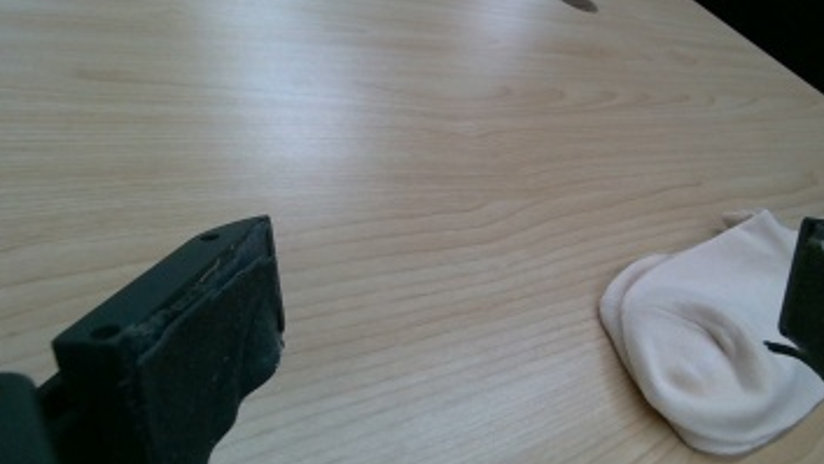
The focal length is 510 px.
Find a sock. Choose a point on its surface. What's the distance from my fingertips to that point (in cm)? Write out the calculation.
Where the fingertips would meet: at (521, 260), depth ≈ 11.4 cm
Sock: at (701, 341), depth ≈ 19.5 cm
Forward = object depth − fingertip depth = 19.5 − 11.4 = 8.1 cm
Right of the fingertips ≈ 7.6 cm
Down from the fingertips ≈ 3.7 cm
Straight-line distance = √(forward² + right² + down²) = √(8.1² + 7.6² + 3.7²) = 11.7 cm
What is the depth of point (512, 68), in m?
0.337
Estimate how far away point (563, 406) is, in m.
0.169
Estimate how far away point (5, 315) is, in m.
0.133
